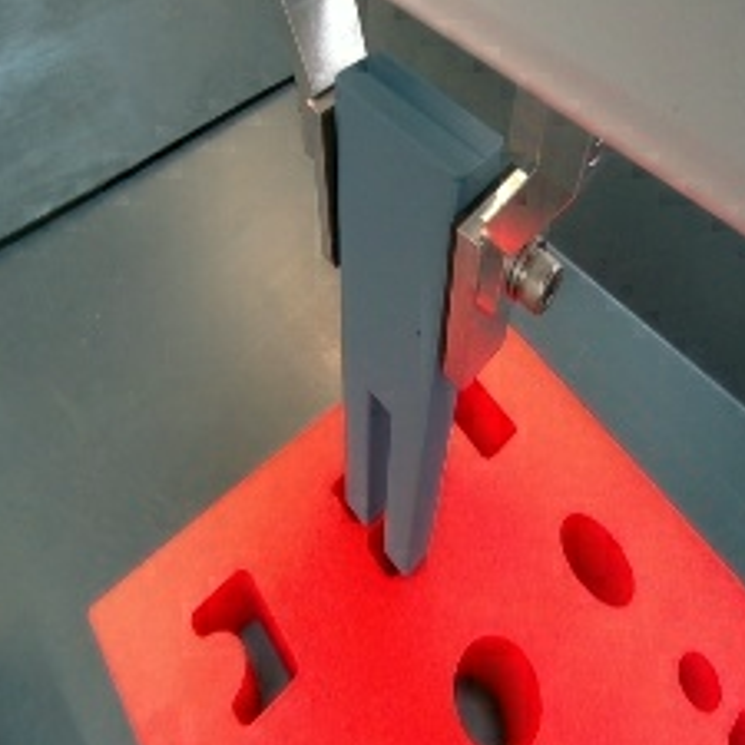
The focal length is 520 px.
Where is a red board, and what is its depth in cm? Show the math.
Location: (627, 670)
Endpoints: (127, 576), (733, 576)
Size in the image = 733 - 127 = 606 px
True size ≈ 26.9 cm
Distance from the camera = focal length · true size / size in the image = 520 · 26.9 / 606 = 23.1 cm
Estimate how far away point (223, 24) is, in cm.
43.2
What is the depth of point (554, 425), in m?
0.267
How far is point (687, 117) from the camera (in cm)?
6.3
